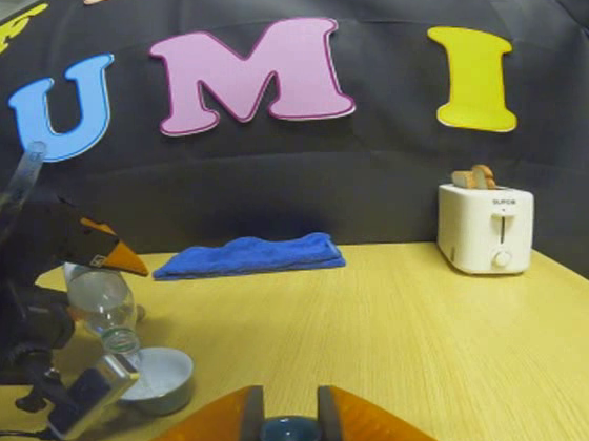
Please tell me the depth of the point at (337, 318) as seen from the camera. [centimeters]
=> Roughly 40.8 centimeters.
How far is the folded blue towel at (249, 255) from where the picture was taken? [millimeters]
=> It's roughly 666 millimeters from the lens.
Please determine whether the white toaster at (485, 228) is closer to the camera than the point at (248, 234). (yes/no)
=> Yes
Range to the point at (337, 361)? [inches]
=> I'd estimate 12.2 inches.
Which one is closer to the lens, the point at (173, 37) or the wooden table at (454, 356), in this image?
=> The wooden table at (454, 356).
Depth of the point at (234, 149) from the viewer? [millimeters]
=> Close to 660 millimeters.
